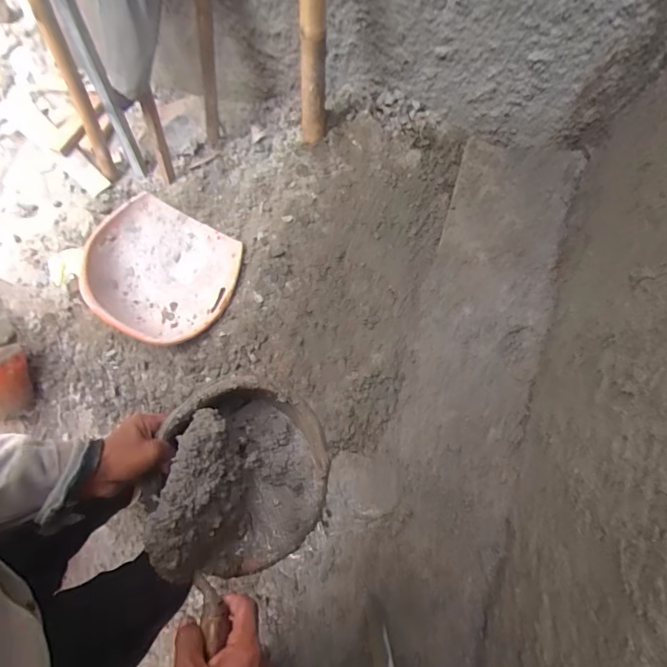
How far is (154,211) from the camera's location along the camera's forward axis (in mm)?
1302

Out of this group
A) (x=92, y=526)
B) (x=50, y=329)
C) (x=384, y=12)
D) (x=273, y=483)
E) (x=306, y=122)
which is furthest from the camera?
(x=50, y=329)

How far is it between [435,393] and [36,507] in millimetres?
1022

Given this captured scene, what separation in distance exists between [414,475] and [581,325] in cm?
57.9

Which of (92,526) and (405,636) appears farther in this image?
(405,636)

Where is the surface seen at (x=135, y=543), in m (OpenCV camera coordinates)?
(-0.552, 0.588, 1.221)

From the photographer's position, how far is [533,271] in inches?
51.85

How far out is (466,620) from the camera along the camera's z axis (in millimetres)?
1089

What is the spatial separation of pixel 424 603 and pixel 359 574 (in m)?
0.182

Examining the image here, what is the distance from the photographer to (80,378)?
130.7cm

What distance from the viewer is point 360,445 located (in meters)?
1.217

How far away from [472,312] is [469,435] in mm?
362

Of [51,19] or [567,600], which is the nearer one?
[567,600]

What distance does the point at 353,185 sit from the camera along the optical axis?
4.270 ft

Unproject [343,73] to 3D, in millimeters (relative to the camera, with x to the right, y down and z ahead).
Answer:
(30, -783, 1317)

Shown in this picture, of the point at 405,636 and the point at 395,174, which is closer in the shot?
the point at 405,636

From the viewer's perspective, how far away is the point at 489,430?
4.002ft

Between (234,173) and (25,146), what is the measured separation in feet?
2.562

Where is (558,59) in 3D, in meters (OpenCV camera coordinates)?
(0.570, -0.694, 1.107)

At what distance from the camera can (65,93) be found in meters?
1.561

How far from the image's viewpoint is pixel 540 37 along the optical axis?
3.496 feet

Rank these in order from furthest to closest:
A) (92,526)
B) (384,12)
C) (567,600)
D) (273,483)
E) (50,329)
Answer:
(50,329)
(384,12)
(92,526)
(567,600)
(273,483)

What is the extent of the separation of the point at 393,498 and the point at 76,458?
0.919m
